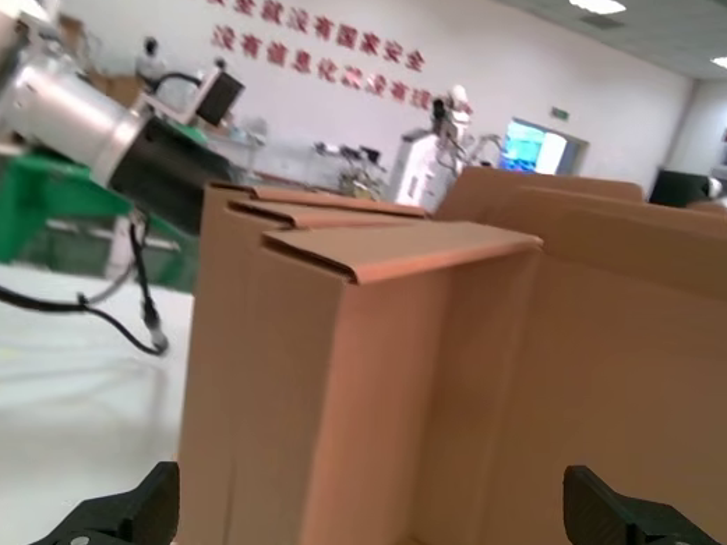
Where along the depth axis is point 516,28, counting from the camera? It's roughly 460.9 cm from the lens.
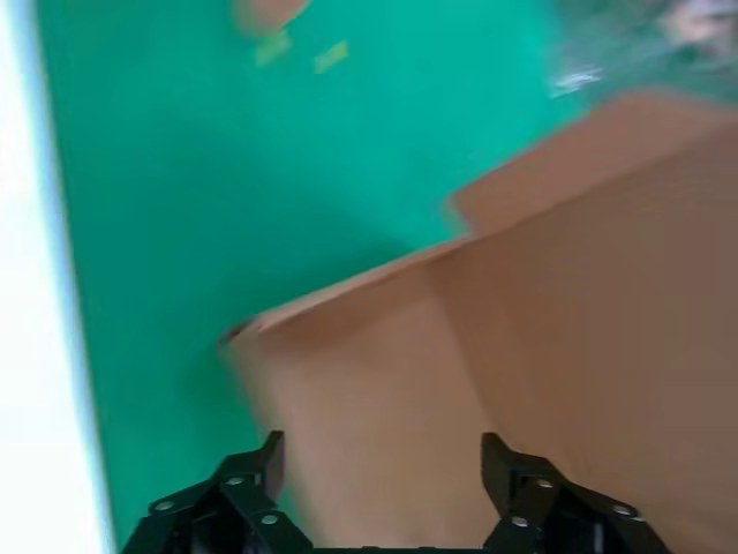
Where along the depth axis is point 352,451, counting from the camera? It's roughly 27.6 cm from the lens.
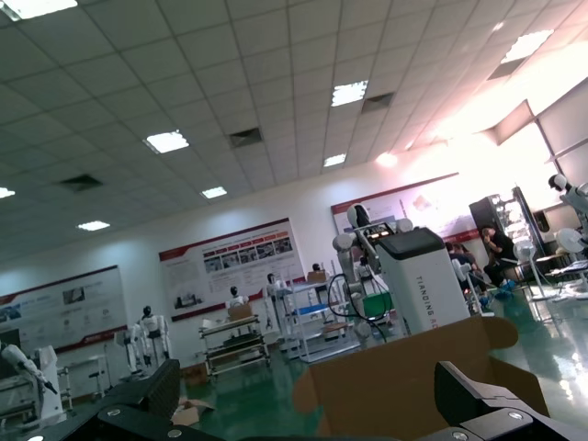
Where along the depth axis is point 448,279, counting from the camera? It's roughly 130.0 cm from the lens.
